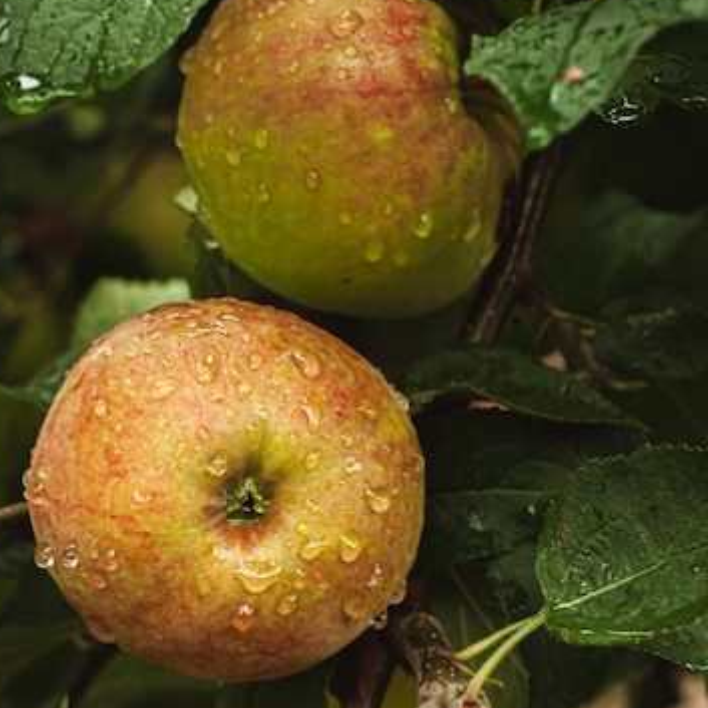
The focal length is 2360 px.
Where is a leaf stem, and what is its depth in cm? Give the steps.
Pixel: (504, 652)
Edge pixels: (466, 698), (542, 610)
Size in the image = √((542 - 466)² + (698 - 610)²) = 116 px
Physical size ≈ 2.1 cm
Depth = focal length · physical size / size in the image = 2360 · 2.1 / 116 = 42.7 cm
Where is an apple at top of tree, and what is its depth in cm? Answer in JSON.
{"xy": [343, 133], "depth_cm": 43.2}
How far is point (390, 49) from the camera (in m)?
0.432
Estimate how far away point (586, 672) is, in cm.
46.3
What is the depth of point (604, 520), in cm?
42.4
